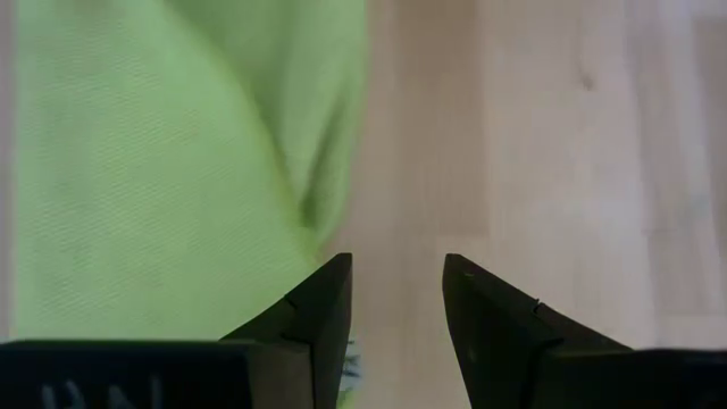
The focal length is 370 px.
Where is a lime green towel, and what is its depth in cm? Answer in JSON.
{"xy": [190, 96], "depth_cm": 16.3}
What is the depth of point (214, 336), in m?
0.15
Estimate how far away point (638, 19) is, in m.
0.22
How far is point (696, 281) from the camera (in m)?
0.20
